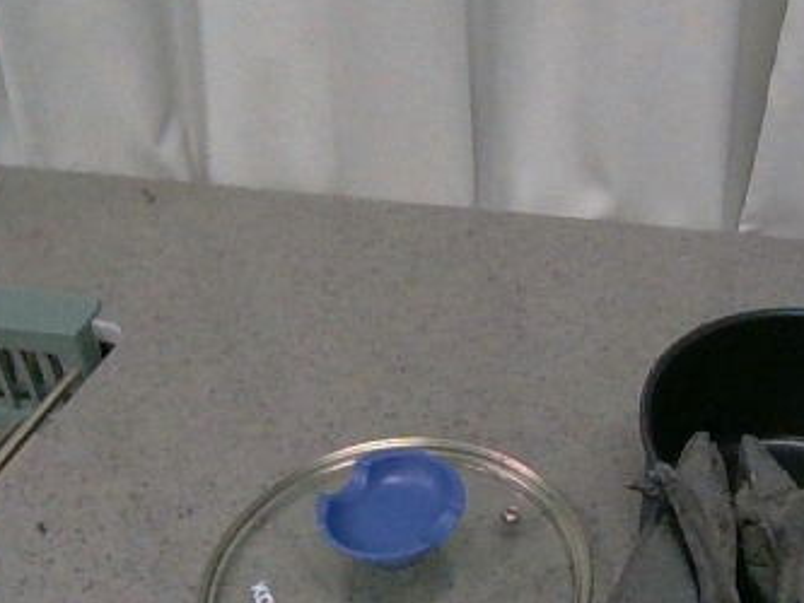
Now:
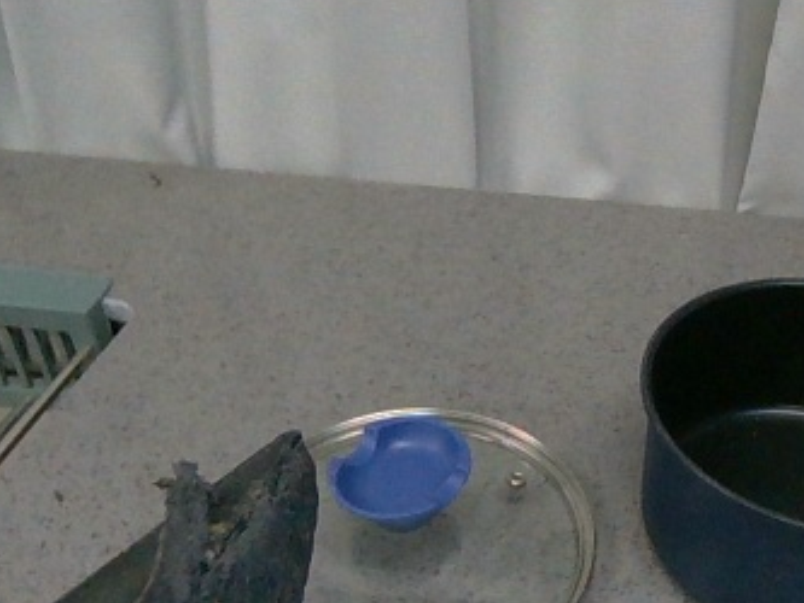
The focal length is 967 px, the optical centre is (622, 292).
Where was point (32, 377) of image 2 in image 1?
[19, 398]
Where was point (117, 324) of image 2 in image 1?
[106, 346]
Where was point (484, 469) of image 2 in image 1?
[478, 501]
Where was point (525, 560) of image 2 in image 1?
[519, 598]
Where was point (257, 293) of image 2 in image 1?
[249, 314]
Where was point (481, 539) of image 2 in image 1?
[475, 575]
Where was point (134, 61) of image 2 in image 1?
[127, 76]
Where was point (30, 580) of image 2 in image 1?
out of view
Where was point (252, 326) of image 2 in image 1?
[243, 350]
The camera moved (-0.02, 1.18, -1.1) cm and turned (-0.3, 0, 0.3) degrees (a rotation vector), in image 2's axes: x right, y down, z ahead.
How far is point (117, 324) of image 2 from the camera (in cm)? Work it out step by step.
In image 1: (106, 346)
Lens distortion: small
Corrected for the turn = (106, 346) rotated by (0.3, 0, -0.3) degrees = (106, 344)
Disparity in y = 344 - 324 = 20 px
Pixels from centre = 344 - 292 = 52 px
Depth = (focal length * move down - pixels from centre * move ahead) / disparity = (967 * 1.18 - 52 * (-1.1)) / 20 = (1141.06 - (-57.2)) / 20 = 1198.26 / 20 = 59.9 cm
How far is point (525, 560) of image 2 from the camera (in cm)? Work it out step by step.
In image 1: (519, 598)
Lens distortion: small
Corrected for the turn = (519, 598) rotated by (0.3, 0, -0.3) degrees = (521, 593)
Disparity in y = 593 - 560 = 33 px
Pixels from centre = 593 - 292 = 301 px
Depth = (focal length * move down - pixels from centre * move ahead) / disparity = (967 * 1.18 - 301 * (-1.1)) / 33 = (1141.06 - (-331.1)) / 33 = 1472.16 / 33 = 44.6 cm
